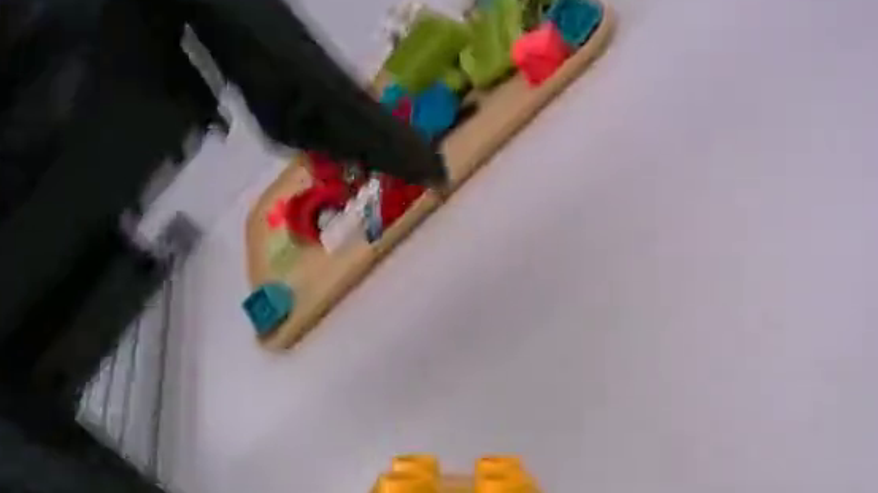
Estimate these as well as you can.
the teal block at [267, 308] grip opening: 1.7 inches
